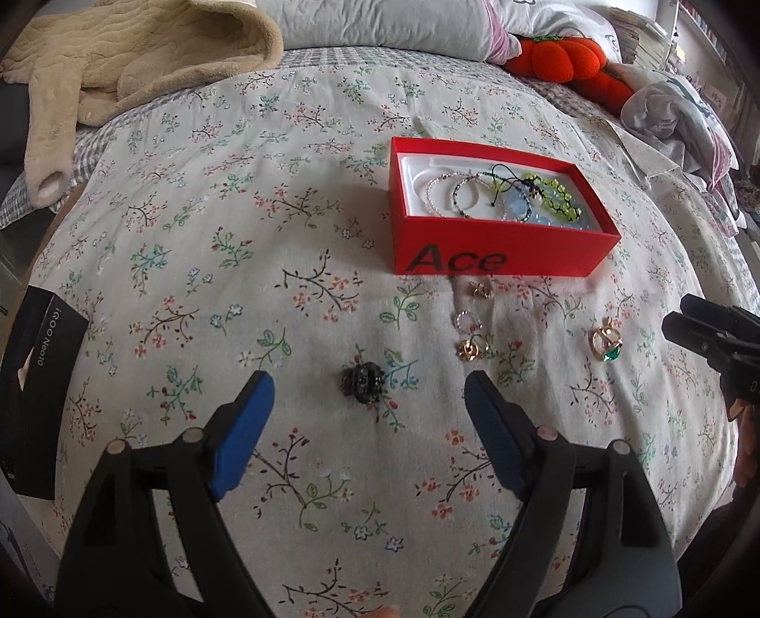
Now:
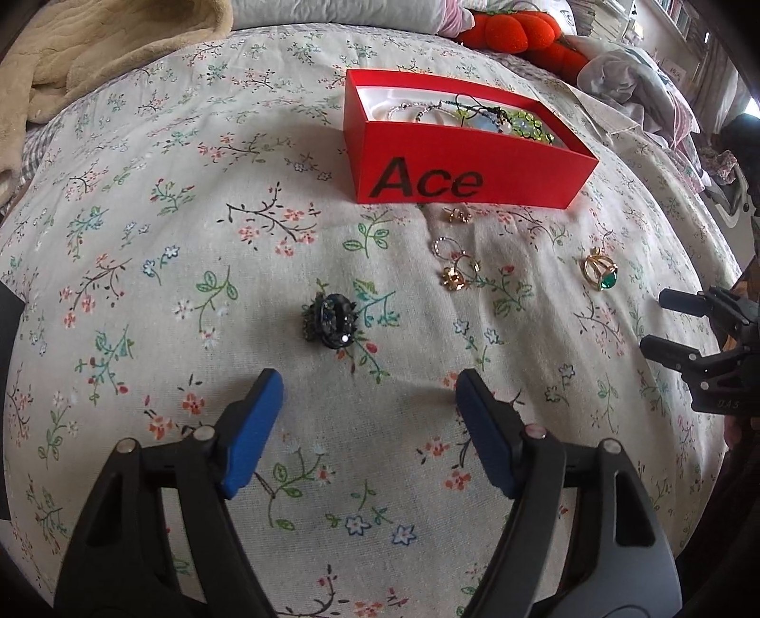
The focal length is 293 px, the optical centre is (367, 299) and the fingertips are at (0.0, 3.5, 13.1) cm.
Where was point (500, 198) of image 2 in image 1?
[524, 271]
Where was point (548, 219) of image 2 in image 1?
[565, 292]
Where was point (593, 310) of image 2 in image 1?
[591, 381]
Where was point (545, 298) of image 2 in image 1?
[544, 373]
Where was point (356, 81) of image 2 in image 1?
[400, 148]
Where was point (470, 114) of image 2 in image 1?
[505, 187]
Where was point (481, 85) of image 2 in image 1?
[518, 150]
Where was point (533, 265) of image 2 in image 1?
[540, 341]
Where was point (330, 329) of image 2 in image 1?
[363, 391]
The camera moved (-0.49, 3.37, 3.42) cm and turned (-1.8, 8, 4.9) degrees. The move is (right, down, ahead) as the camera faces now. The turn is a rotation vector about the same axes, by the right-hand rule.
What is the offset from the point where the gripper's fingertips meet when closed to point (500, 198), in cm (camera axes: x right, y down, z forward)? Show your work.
Same point in image 1: (524, 271)
Lens distortion: too large to triangulate
Depth by eye ≈ 18.0 cm
Right of the camera ≈ 9.3 cm
Down from the camera ≈ -7.0 cm
Offset = (right, down, depth) − fingertips = (9.3, -7.0, 18.0) − (0.0, 3.5, 13.1) = (9.3, -10.5, 4.9) cm
Between the fingers? no
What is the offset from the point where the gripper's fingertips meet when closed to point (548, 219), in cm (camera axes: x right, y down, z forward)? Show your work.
Same point in image 1: (565, 292)
Lens distortion: too large to triangulate
Depth by eye ≈ 17.9 cm
Right of the camera ≈ 13.3 cm
Down from the camera ≈ -5.8 cm
Offset = (right, down, depth) − fingertips = (13.3, -5.8, 17.9) − (0.0, 3.5, 13.1) = (13.3, -9.3, 4.8) cm
Between the fingers? no
